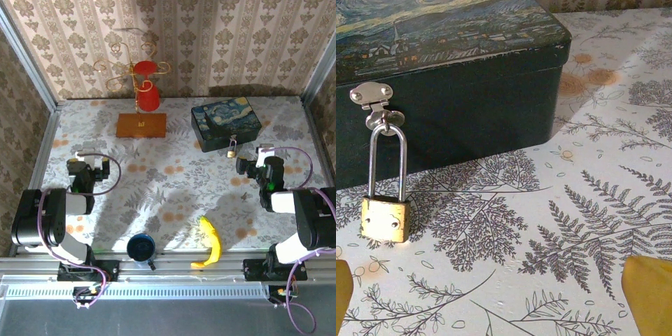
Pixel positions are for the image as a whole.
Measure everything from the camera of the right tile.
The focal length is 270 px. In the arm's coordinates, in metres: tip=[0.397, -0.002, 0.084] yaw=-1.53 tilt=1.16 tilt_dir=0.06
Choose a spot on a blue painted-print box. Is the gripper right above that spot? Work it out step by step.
Blue painted-print box: pixel (433, 42)
Where the gripper would land: (494, 320)
Gap right in the picture ~ -0.029 m
Gap up in the picture ~ 0.135 m
Picture right, in the arm's axes = (cos(yaw), sin(yaw)) = (cos(-1.53), sin(-1.53)) = (0.041, -0.999)
Picture up, in the arm's axes = (-sin(yaw), cos(yaw)) = (0.999, 0.041)
Move = gap right * picture right + gap up * picture up = -0.029 * (0.041, -0.999) + 0.135 * (0.999, 0.041) = (0.134, 0.035) m
Goal = tip + move = (0.397, -0.002) + (0.134, 0.035) = (0.531, 0.033) m
Distance to move = sqrt(0.134**2 + 0.035**2) = 0.138 m
Lined up (within 0.02 m)? 0.138 >= 0.02, so no
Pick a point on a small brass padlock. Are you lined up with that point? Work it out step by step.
Small brass padlock: pixel (385, 219)
Where the gripper would land: (494, 320)
Gap right in the picture ~ -0.064 m
Gap up in the picture ~ 0.053 m
Picture right, in the arm's axes = (cos(yaw), sin(yaw)) = (cos(-1.53), sin(-1.53)) = (0.041, -0.999)
Picture up, in the arm's axes = (-sin(yaw), cos(yaw)) = (0.999, 0.041)
Move = gap right * picture right + gap up * picture up = -0.064 * (0.041, -0.999) + 0.053 * (0.999, 0.041) = (0.050, 0.066) m
Goal = tip + move = (0.397, -0.002) + (0.050, 0.066) = (0.447, 0.064) m
Distance to move = sqrt(0.050**2 + 0.066**2) = 0.083 m
Lined up (within 0.02 m)? 0.083 >= 0.02, so no
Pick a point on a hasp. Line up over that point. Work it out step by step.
Hasp: pixel (373, 94)
Where the gripper would land: (494, 320)
Gap right in the picture ~ -0.060 m
Gap up in the picture ~ 0.097 m
Picture right, in the arm's axes = (cos(yaw), sin(yaw)) = (cos(-1.53), sin(-1.53)) = (0.041, -0.999)
Picture up, in the arm's axes = (-sin(yaw), cos(yaw)) = (0.999, 0.041)
Move = gap right * picture right + gap up * picture up = -0.060 * (0.041, -0.999) + 0.097 * (0.999, 0.041) = (0.094, 0.064) m
Goal = tip + move = (0.397, -0.002) + (0.094, 0.064) = (0.491, 0.062) m
Distance to move = sqrt(0.094**2 + 0.064**2) = 0.114 m
Lined up to begin with (within 0.02 m)? 0.114 >= 0.02, so no
